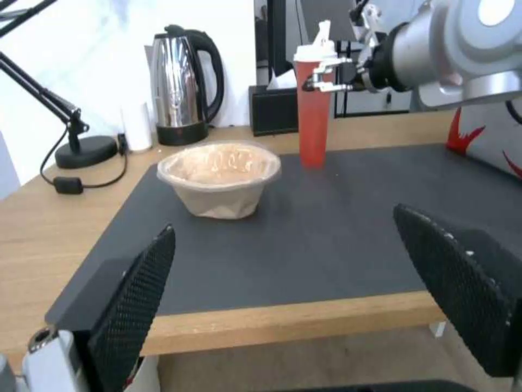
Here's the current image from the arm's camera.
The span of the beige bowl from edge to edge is 17.4 cm.
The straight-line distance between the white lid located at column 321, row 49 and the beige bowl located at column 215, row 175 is 27.5 cm.
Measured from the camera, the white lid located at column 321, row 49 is 51.5 cm away.
